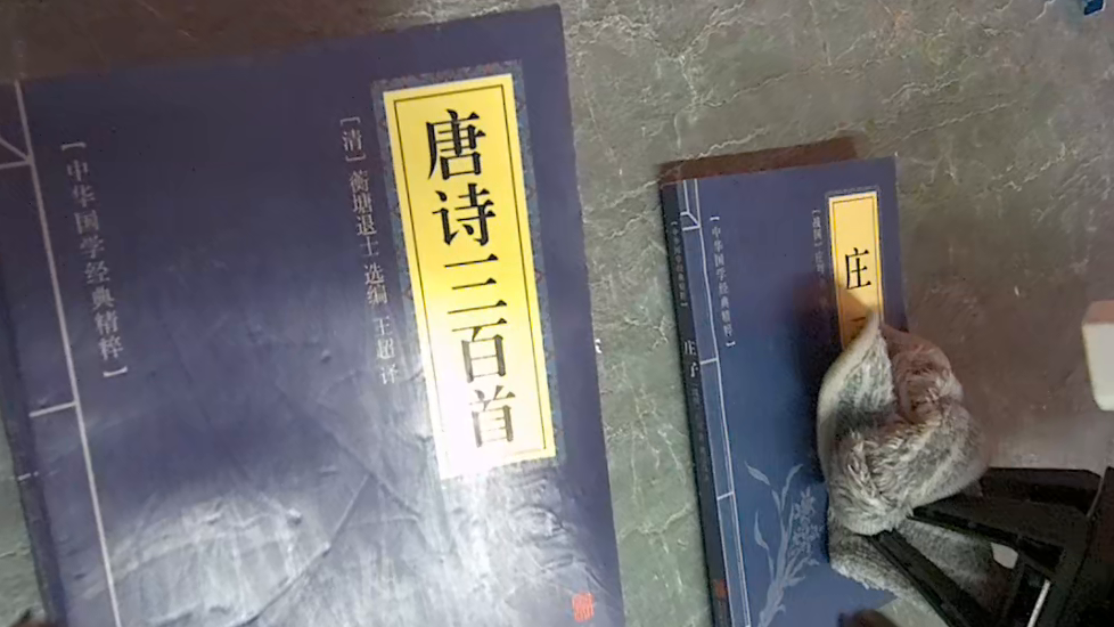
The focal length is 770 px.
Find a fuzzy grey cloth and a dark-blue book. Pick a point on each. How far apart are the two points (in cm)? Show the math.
Fuzzy grey cloth: at (901, 456), depth ≈ 29.0 cm
Dark-blue book: at (286, 257), depth ≈ 17.8 cm
Offset in the image plane ≈ 22.1 cm
Depth offset = 29.0 - 17.8 = 11.2 cm
Straight-line distance = √(offset in the image plane² + depth offset²) = √(22.1² + 11.2²) = 24.8 cm
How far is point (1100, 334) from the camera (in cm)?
26.0
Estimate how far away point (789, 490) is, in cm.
31.7
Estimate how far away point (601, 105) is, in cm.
29.8
